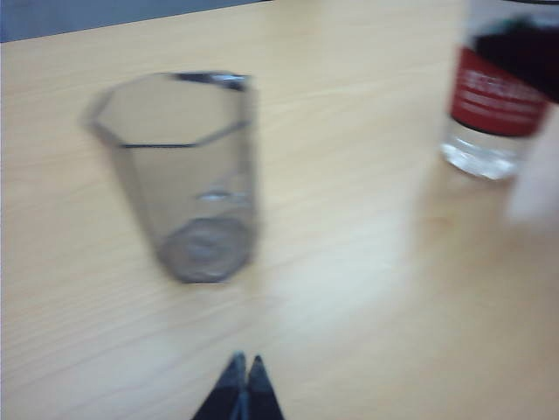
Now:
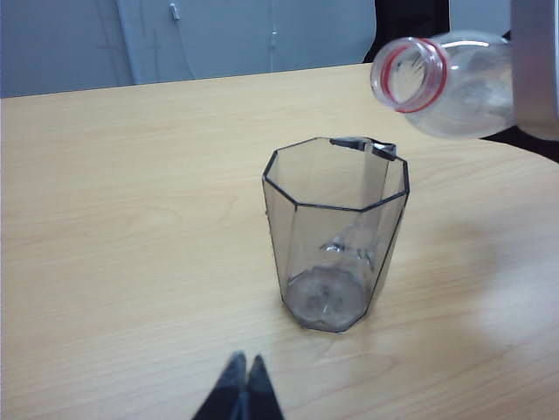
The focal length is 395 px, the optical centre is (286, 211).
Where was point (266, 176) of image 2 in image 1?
[96, 120]
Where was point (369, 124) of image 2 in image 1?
[256, 64]
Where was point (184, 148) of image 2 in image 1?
[48, 109]
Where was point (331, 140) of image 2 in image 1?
[179, 75]
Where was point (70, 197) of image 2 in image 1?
out of view
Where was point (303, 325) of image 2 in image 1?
[184, 281]
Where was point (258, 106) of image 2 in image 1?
[137, 56]
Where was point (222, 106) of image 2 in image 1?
[94, 59]
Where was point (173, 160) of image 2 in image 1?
[34, 124]
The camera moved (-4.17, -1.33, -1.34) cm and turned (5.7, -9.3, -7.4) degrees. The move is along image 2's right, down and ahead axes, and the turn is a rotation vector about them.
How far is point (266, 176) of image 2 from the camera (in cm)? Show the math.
Match in image 1: (96, 120)
Lens distortion: small
With the camera's turn undone = (96, 120) rotated by (-5.7, 9.3, 7.4) degrees = (182, 147)
Shift in x = 182 - 266 = -84 px
Pixels from centre = 182 - 286 = -104 px
Depth = (focal length · move right - pixels from centre · move ahead) / shift = (395 · (-4.17) - (-104) · (-1.34)) / (-84) = (-1647.15 - 139.36) / (-84) = -1786.51 / (-84) = 21.3 cm
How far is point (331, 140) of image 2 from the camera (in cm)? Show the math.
Match in image 1: (179, 75)
Lens distortion: small
With the camera's turn undone = (179, 75) rotated by (-5.7, 9.3, 7.4) degrees = (262, 113)
Shift in x = 262 - 331 = -69 px
Pixels from centre = 262 - 286 = -24 px
Depth = (focal length · move right - pixels from centre · move ahead) / shift = (395 · (-4.17) - (-24) · (-1.34)) / (-69) = (-1647.15 - 32.16) / (-69) = -1679.31 / (-69) = 24.3 cm
